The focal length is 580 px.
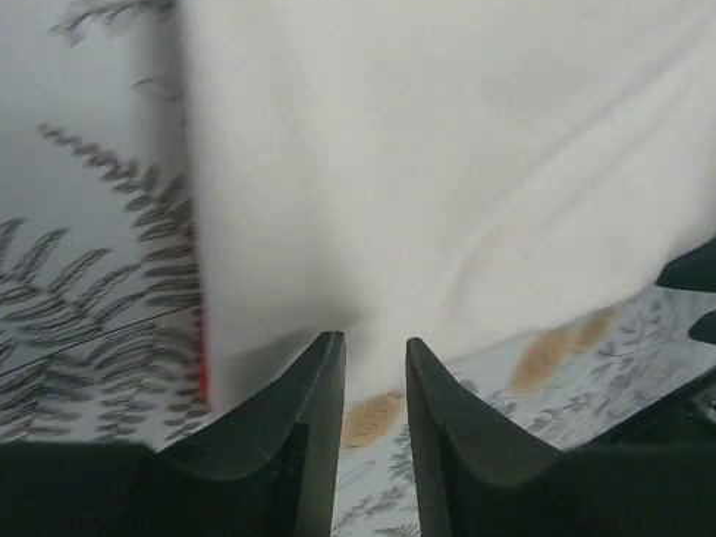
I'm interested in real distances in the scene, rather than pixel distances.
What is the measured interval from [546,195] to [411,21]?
0.310 ft

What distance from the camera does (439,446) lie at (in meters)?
0.08

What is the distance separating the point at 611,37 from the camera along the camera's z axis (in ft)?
0.64

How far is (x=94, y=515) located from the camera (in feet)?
0.10

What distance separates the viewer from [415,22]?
0.485 feet

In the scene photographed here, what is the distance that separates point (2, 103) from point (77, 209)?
2.5 centimetres

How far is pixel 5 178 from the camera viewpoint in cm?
11.3

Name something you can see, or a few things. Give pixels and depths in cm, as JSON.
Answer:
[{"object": "white cloth", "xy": [474, 110], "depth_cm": 17.3}]

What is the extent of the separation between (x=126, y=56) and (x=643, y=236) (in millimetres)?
227

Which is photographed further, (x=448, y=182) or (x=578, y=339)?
(x=578, y=339)

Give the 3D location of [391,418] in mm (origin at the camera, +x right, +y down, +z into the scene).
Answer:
(14, 62, 237)

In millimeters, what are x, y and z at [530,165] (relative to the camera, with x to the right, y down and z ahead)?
(61, -36, 200)

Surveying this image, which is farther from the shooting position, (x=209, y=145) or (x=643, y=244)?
(x=643, y=244)

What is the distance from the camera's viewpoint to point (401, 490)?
10.79 inches

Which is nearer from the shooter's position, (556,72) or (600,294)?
(556,72)

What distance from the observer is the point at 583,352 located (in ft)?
1.05

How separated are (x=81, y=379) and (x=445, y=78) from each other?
12.4 cm

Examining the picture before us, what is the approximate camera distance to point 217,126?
12.8 cm
